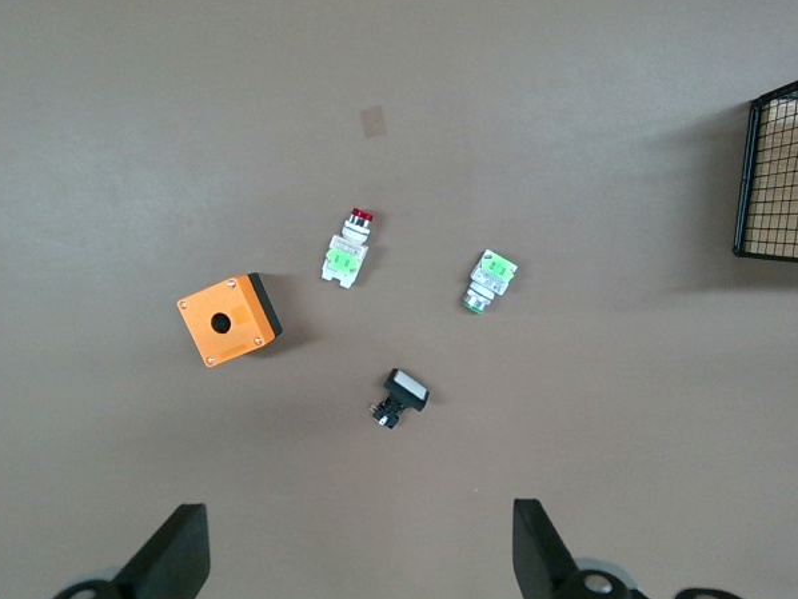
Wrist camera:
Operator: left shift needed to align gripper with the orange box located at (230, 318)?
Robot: yes
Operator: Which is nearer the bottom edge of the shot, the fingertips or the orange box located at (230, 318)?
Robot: the fingertips
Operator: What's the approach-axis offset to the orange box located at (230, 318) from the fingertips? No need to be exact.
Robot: approximately 15 inches
